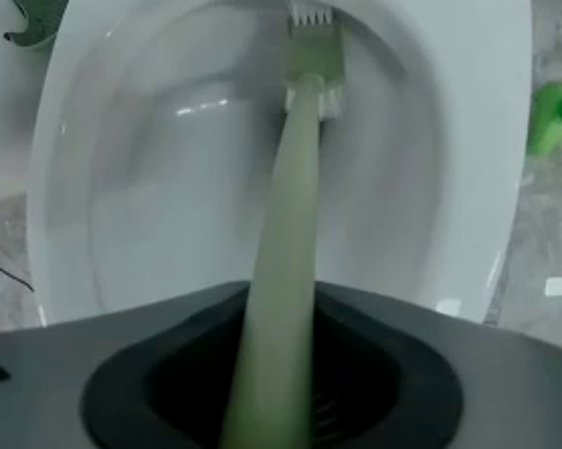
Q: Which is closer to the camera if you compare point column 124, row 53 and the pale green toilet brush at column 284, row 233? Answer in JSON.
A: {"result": "pale green toilet brush at column 284, row 233"}
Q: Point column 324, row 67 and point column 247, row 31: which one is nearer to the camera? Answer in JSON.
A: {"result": "point column 324, row 67"}
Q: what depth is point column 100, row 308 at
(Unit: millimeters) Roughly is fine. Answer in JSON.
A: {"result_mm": 259}
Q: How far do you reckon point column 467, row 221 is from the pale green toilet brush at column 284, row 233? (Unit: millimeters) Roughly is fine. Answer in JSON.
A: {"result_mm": 102}
